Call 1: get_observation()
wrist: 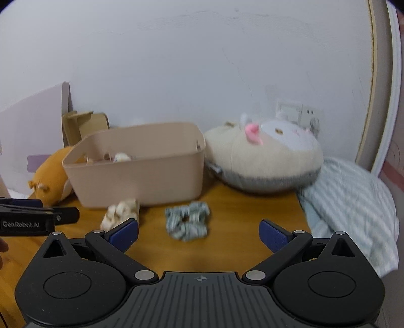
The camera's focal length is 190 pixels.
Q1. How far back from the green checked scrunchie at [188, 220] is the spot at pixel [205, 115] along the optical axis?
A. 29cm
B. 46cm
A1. A. 29cm

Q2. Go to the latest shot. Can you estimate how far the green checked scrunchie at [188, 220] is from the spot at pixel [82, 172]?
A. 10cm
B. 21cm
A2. B. 21cm

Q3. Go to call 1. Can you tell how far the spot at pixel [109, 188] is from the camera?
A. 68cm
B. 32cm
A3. B. 32cm

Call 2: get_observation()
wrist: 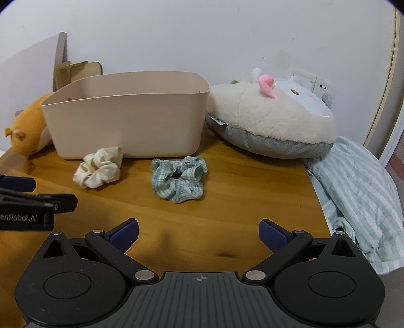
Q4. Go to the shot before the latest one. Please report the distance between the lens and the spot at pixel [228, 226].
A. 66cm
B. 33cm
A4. B. 33cm

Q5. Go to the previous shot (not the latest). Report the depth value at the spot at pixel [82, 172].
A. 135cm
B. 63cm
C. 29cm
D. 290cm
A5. C. 29cm

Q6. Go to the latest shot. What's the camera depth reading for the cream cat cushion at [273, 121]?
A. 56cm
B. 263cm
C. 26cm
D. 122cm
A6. C. 26cm

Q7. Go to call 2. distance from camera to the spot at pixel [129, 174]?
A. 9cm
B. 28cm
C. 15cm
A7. B. 28cm

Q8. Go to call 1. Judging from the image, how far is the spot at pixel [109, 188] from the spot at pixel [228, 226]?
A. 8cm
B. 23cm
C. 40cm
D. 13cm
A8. B. 23cm

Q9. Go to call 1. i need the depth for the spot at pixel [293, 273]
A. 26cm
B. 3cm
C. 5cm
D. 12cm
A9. C. 5cm

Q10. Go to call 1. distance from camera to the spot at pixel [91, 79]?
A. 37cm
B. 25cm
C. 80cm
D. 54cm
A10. D. 54cm

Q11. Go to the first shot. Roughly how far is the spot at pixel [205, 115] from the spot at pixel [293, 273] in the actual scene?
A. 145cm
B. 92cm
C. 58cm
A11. C. 58cm

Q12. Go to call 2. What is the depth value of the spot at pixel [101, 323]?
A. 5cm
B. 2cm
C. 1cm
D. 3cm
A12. D. 3cm

